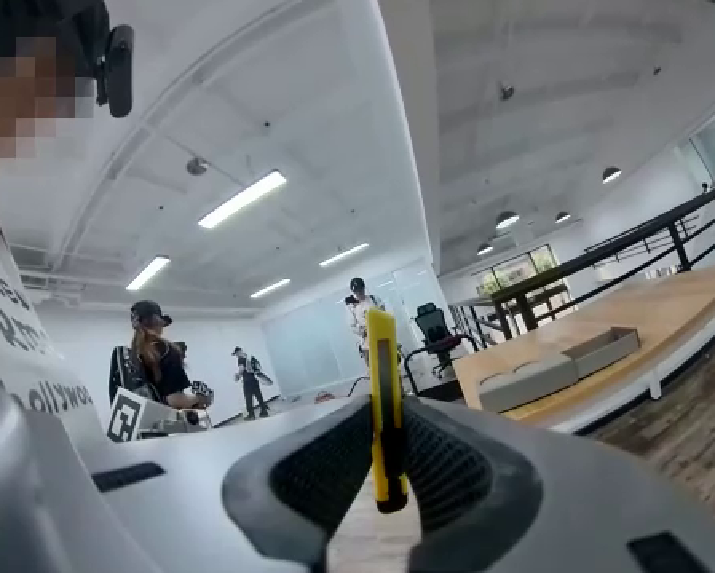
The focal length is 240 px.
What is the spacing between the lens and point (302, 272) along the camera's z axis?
648.7 cm

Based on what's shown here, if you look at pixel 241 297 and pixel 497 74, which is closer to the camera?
pixel 497 74

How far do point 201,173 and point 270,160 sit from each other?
1.393 metres

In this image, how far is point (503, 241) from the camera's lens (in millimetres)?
5639

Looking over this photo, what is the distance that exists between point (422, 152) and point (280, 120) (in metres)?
1.913

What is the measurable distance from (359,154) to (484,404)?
3.779m

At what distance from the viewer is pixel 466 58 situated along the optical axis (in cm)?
199.7

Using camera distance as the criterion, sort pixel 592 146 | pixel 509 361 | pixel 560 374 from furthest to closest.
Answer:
1. pixel 592 146
2. pixel 509 361
3. pixel 560 374

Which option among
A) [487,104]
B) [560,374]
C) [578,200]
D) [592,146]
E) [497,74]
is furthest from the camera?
[578,200]

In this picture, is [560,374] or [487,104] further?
[487,104]

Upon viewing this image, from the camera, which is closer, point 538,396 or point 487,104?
point 538,396

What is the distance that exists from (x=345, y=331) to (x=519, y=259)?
503.4cm

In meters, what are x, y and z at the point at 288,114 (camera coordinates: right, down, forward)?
(-0.859, -1.986, 2.420)

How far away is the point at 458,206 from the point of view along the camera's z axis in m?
5.651

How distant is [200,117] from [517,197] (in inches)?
271.92

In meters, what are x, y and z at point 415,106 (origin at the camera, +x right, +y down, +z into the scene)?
(0.313, -1.052, 1.164)

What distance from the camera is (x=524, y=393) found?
18.01 inches

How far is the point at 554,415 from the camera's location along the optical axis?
15.48 inches

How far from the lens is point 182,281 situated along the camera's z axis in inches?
192.08

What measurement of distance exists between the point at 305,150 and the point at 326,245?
3256 mm

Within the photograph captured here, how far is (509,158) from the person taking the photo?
4.189 metres

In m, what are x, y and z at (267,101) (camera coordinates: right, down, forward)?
(-1.037, -1.986, 2.178)

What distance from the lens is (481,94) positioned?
2.574m
